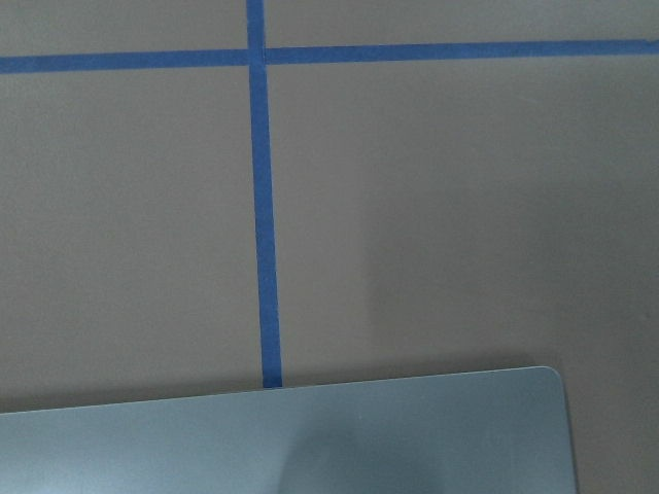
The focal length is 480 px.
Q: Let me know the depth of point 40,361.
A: It's about 24.5 cm away.
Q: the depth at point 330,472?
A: Somewhere near 23.8 cm.
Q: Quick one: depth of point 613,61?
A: It's 28.8 cm away.
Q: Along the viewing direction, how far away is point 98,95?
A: It's roughly 26.6 cm from the lens.
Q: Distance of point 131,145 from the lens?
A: I'd estimate 26.3 cm.
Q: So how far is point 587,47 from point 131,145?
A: approx 27.4 cm
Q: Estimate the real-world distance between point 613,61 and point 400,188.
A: Approximately 15.5 cm.
